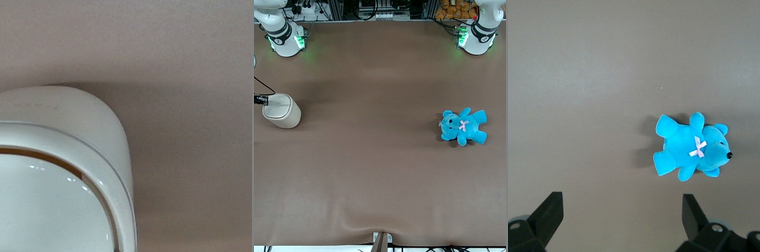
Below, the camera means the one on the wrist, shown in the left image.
What is the distance between the trash can seen at [1, 231] and pixel [153, 14], measured point to point? Measure in millimetres. Return JSON.

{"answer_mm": 181}

What is the distance between pixel [118, 181] and pixel [29, 211], measured point to point? Measure in millimetres. Return JSON.

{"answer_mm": 42}

What is the distance between pixel [186, 35] and pixel [133, 117], measured point to point? Measure in millimetres. Return JSON.

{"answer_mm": 72}

What is the distance between pixel [187, 0] and pixel [232, 120], measured point to point? Measure in millimetres. Return JSON.

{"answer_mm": 95}

Pixel [133, 117] vs pixel [29, 211], which is nearer the lens? Return JSON.

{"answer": "pixel [29, 211]"}

For pixel [232, 120] and the trash can seen at [1, 231], whose distance to the camera is larger? Return JSON.

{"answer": "pixel [232, 120]"}

I'm checking: pixel [186, 35] further than 200 mm from the camera? Return JSON.

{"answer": true}

